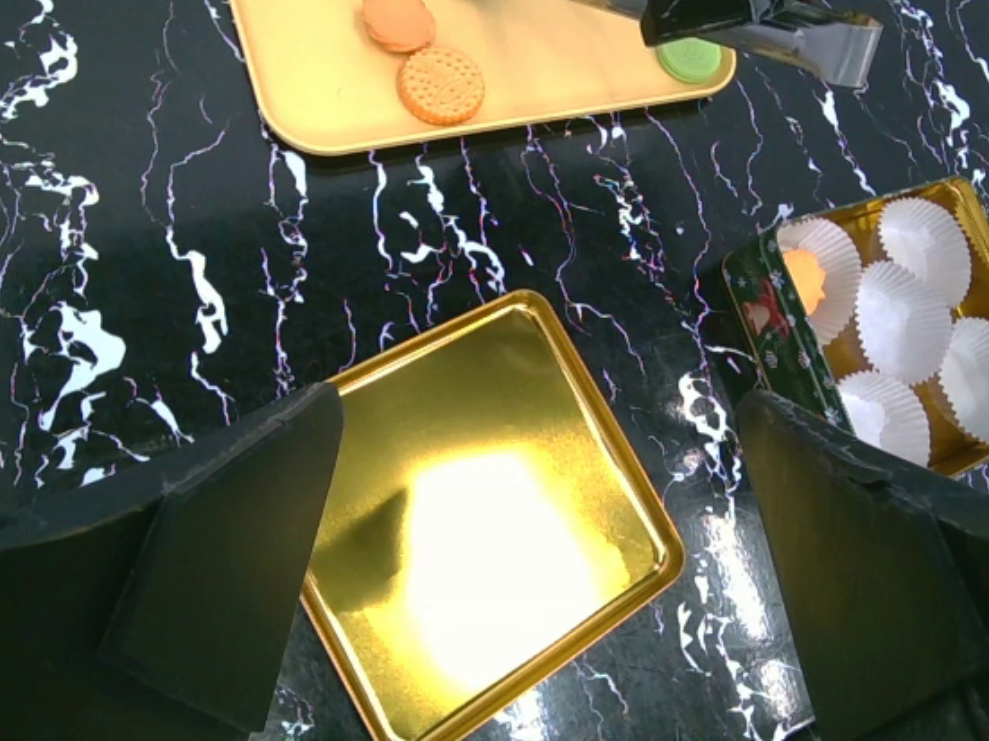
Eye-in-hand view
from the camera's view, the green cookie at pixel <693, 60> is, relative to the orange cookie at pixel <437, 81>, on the right.
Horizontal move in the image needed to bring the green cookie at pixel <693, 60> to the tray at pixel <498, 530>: left.
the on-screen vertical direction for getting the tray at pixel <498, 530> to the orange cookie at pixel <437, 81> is up
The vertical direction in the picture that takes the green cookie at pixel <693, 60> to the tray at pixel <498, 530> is down.
